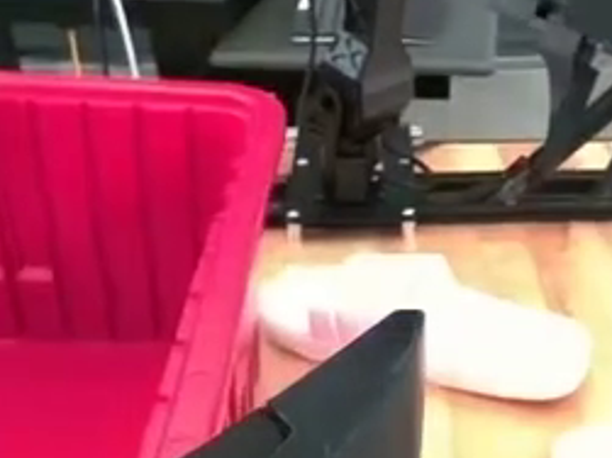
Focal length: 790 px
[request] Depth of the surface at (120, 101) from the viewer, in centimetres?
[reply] 53.0 centimetres
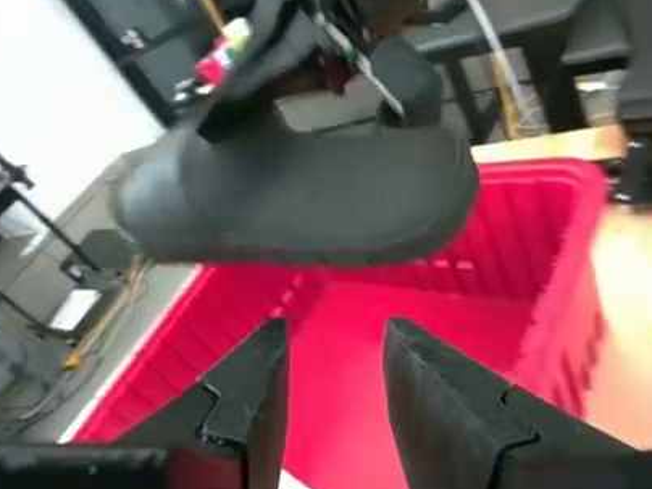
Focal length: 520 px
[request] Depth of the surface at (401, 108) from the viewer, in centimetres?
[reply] 28.2 centimetres
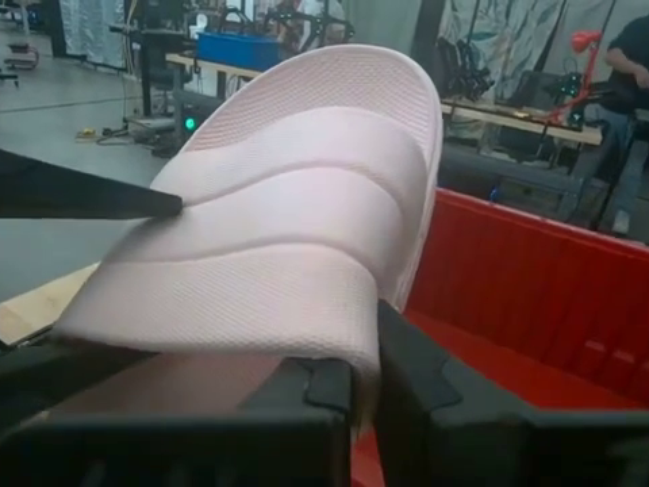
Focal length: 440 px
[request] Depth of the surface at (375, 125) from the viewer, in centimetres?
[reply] 16.0 centimetres
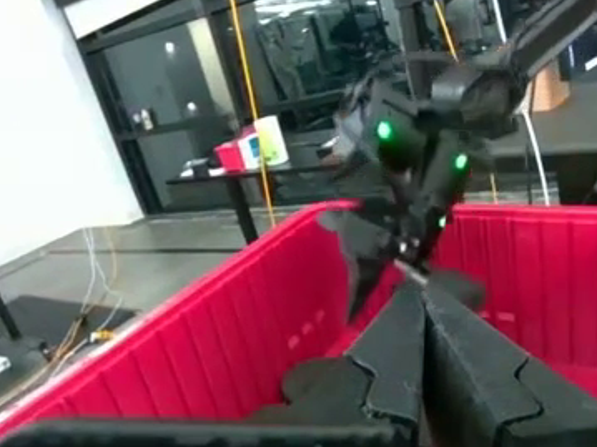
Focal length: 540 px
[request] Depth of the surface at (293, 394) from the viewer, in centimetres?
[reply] 65.0 centimetres
